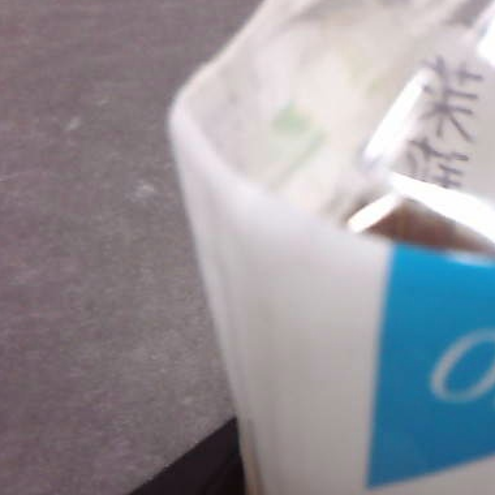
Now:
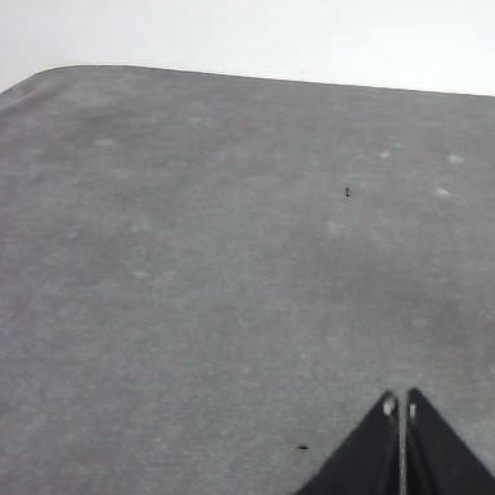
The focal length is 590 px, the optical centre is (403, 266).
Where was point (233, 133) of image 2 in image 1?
out of view
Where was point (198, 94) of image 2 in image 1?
out of view
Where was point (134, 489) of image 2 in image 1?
out of view
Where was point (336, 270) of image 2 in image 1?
out of view
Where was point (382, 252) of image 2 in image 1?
[0, 347]
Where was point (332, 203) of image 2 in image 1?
out of view
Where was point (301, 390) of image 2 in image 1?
out of view
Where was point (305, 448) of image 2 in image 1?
out of view
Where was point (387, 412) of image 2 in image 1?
on the gripper
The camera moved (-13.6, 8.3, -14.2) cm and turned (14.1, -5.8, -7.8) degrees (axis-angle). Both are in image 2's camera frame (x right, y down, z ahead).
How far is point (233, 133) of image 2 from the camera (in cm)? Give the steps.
In image 1: out of view, so can't triangulate
Estimated depth ~ 54.0 cm
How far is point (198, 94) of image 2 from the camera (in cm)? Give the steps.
In image 1: out of view, so can't triangulate
Estimated depth ~ 62.3 cm
